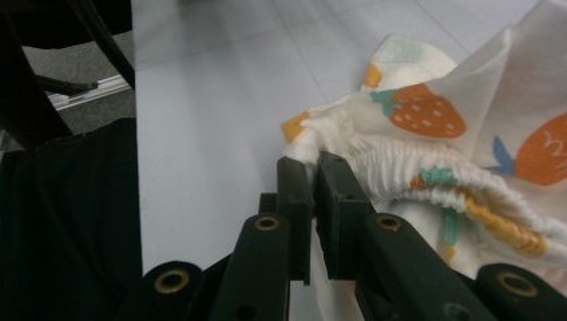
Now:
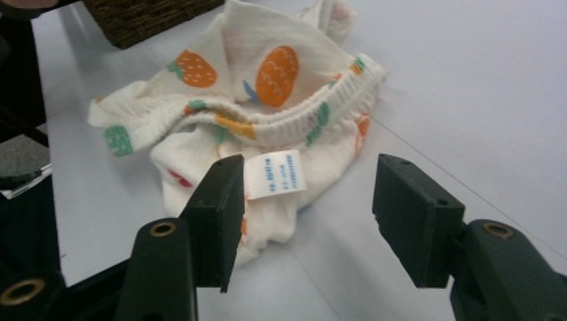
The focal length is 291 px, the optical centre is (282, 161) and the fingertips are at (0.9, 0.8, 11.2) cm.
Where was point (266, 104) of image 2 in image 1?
[525, 180]
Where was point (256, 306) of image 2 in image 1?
out of view
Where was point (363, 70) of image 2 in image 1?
out of view
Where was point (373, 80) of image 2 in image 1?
out of view
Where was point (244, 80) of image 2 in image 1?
[496, 137]
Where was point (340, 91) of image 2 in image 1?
out of view
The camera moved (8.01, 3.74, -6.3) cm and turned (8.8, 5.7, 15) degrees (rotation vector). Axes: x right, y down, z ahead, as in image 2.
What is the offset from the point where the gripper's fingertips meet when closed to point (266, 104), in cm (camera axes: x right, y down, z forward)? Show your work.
Match in image 1: (525, 180)
Lens distortion: small
With the camera's turn undone = (525, 180) rotated by (-8.8, -5.7, -15) degrees = (483, 166)
Shift in x = 483 - 266 = 217 px
Pixels from centre = 483 - 282 = 201 px
Depth = (focal length × move right - pixels from centre × move ahead) / shift = (291 × 8.01 - 201 × (-6.3)) / 217 = (2330.91 - (-1266.3)) / 217 = 3597.21 / 217 = 16.6 cm
Right of the camera = (x - centre x) × depth / focal length = (266 - 282) × 16.6 / 291 = -0.9 cm
Down from the camera = (y - centre y) × depth / focal length = (104 - 161) × 16.6 / 291 = -3.3 cm
From the fingertips = (right, down, depth) - fingertips = (-0.9, -3.3, 16.6) - (0.9, 0.8, 11.2) = (-1.8, -4.1, 5.4) cm
Would closing now pinch that exact spot? no
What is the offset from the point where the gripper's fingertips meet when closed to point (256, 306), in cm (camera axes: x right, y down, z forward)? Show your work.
Match in image 1: out of view, so can't triangulate
Estimated depth ≈ 13.2 cm
Right of the camera = (x - centre x) × depth / focal length = (256 - 282) × 13.2 / 291 = -1.2 cm
Down from the camera = (y - centre y) × depth / focal length = (306 - 161) × 13.2 / 291 = 6.6 cm
From the fingertips = (right, down, depth) - fingertips = (-1.2, 6.6, 13.2) - (0.9, 0.8, 11.2) = (-2.1, 5.8, 2.0) cm
Would closing now pinch that exact spot? no
